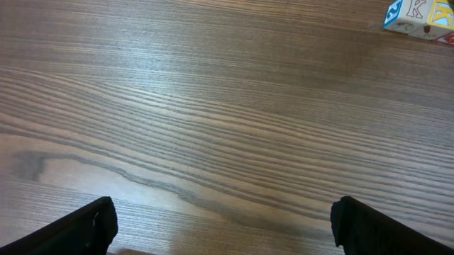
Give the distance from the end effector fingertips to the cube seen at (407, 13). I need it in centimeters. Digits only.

29.7

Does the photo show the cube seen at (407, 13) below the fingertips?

no

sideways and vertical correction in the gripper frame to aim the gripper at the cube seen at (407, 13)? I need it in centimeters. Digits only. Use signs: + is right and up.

(19.8, 7.5)

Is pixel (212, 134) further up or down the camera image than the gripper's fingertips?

up

